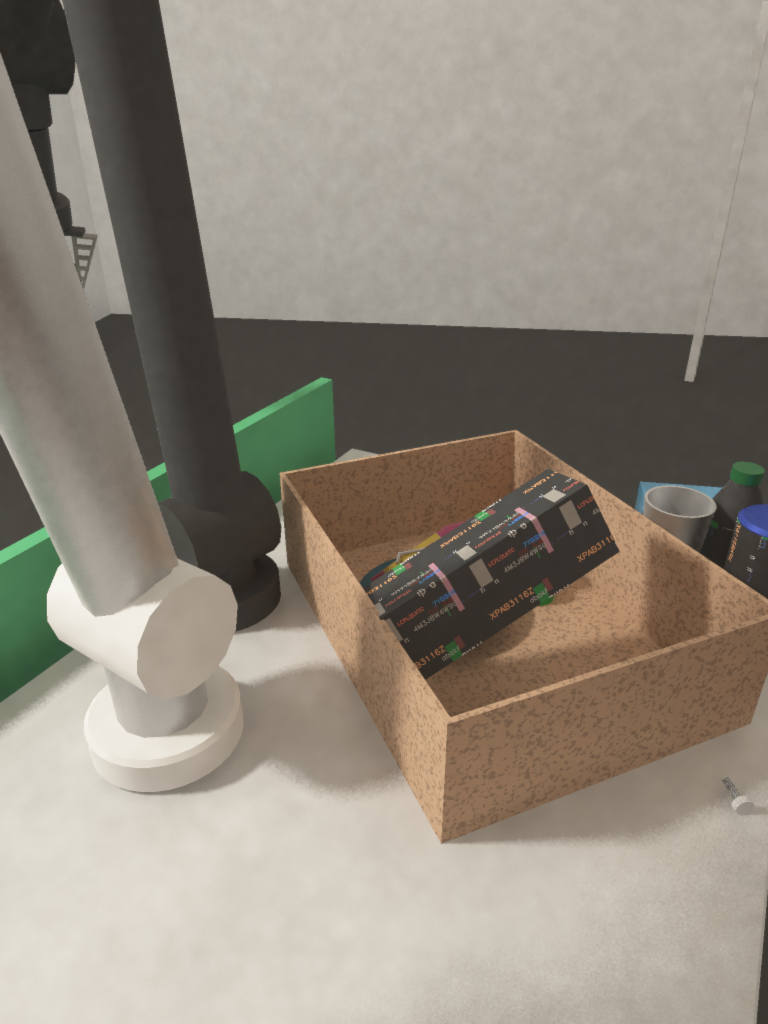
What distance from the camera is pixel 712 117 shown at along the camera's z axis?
348.2cm

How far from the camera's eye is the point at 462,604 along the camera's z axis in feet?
1.90

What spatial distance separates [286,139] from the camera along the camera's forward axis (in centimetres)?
381.9

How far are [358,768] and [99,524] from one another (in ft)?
0.94

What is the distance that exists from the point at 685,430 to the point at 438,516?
88.18 inches

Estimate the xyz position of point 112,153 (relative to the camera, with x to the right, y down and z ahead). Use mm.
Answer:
(-213, -281, 569)

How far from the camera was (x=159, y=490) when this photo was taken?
0.83m

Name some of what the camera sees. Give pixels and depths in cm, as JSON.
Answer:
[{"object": "bolt", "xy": [739, 800], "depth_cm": 54.6}]

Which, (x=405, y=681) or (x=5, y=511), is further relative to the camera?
(x=5, y=511)

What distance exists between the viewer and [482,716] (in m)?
0.48

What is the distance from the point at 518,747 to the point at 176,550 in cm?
38.0

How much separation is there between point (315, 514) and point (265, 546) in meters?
0.10

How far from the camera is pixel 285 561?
858 millimetres

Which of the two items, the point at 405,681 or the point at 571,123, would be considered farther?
the point at 571,123

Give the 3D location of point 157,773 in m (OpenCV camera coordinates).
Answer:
(-0.174, 0.201, 0.558)

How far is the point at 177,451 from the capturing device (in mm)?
675

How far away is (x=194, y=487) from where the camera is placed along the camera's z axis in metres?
0.69
